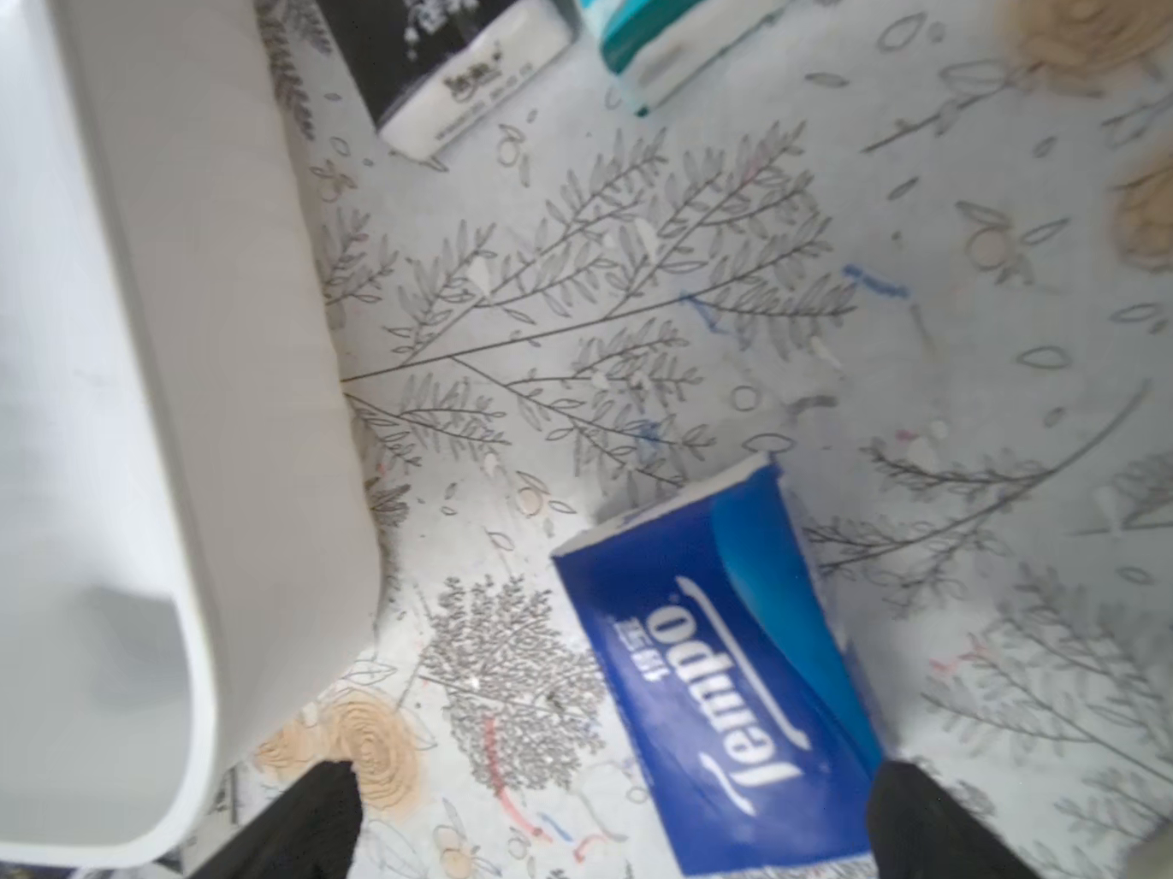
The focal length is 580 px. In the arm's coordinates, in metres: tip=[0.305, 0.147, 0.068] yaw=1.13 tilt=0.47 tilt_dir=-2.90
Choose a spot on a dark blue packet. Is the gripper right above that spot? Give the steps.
Dark blue packet: at (725, 672)
Spot straight below the gripper: (654, 714)
Gap right in the image ~ 0.014 m
Gap up in the image ~ 0.011 m
Image right, in the arm's axes = (cos(yaw), sin(yaw)) = (cos(1.13), sin(1.13)) = (0.427, 0.904)
Image up, in the arm's axes = (-sin(yaw), cos(yaw)) = (-0.904, 0.427)
Move = gap right * image right + gap up * image up = 0.014 * (0.427, 0.904) + 0.011 * (-0.904, 0.427) = (-0.004, 0.017) m
Goal = tip + move = (0.305, 0.147) + (-0.004, 0.017) = (0.301, 0.164) m
Length of the move = sqrt((-0.004)**2 + 0.017**2) = 0.017 m
Lined up (within 0.02 m)? 0.017 < 0.02, so yes
